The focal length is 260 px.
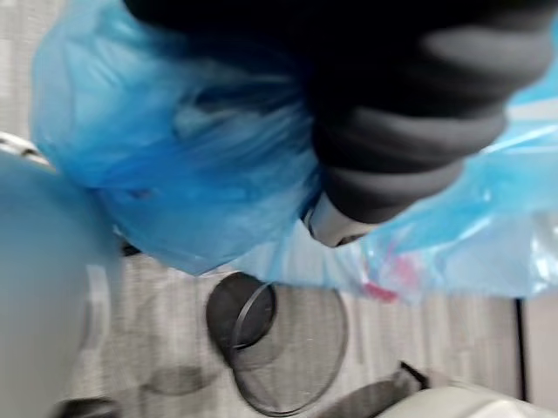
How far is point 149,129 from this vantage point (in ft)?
0.291

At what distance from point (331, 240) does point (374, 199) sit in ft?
0.132

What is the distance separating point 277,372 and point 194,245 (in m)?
0.657

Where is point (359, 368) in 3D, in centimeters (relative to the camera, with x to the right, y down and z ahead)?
(21.9, 45.8, 79.7)

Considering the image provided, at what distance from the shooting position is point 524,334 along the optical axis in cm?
127.6

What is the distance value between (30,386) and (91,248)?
0.086 meters

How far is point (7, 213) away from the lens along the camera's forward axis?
123mm

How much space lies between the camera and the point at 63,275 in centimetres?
14.0

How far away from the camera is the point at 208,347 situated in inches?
22.73

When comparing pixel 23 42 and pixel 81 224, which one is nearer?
pixel 81 224

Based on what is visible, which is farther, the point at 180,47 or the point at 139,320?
the point at 139,320

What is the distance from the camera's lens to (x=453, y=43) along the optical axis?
0.124ft

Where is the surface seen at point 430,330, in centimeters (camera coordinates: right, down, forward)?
(52.9, 42.0, 97.8)

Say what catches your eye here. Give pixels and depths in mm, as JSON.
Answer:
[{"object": "bag", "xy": [182, 165], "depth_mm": 94}]

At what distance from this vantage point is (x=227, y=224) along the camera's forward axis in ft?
0.364

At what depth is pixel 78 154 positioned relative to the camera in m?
0.097

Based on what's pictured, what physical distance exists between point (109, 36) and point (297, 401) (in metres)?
0.806
